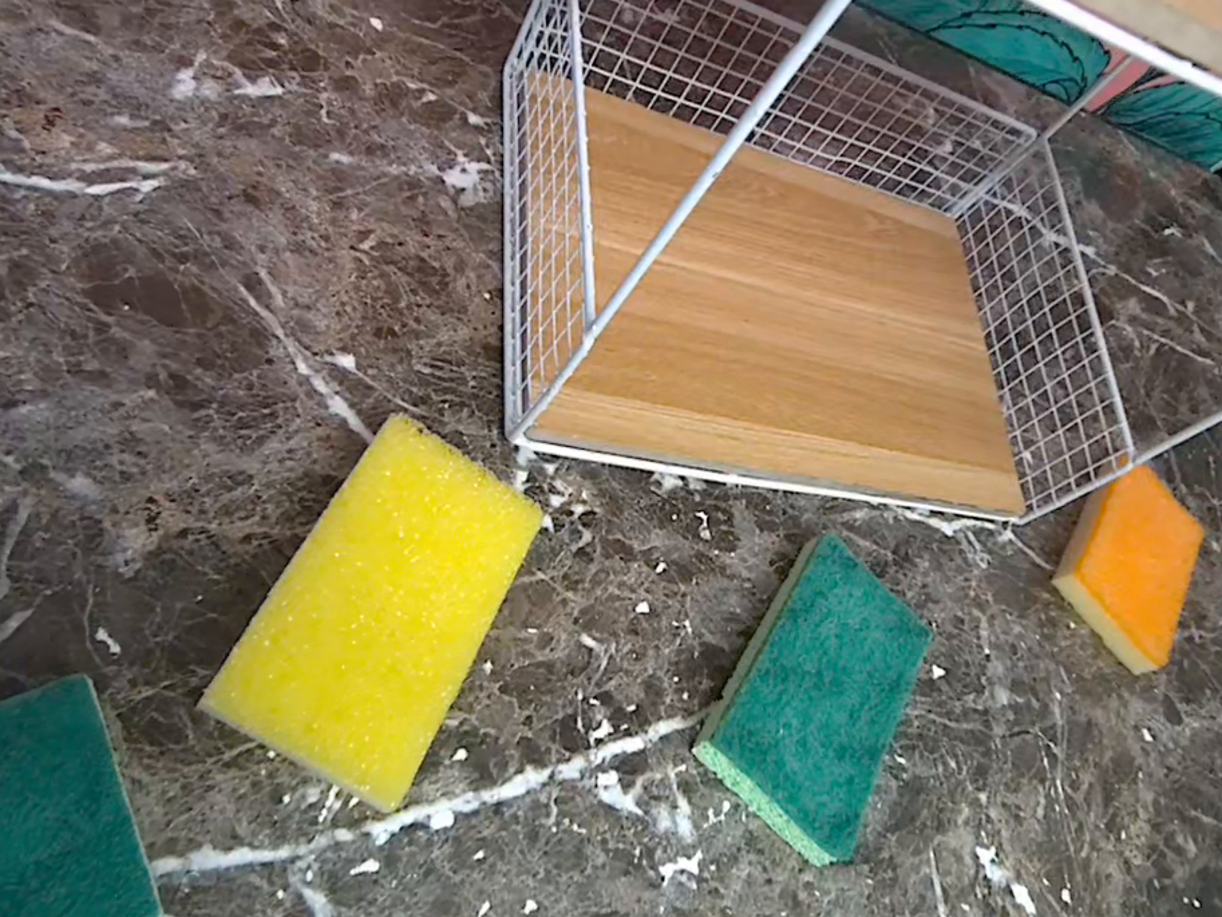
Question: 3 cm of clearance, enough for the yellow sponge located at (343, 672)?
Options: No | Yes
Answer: No

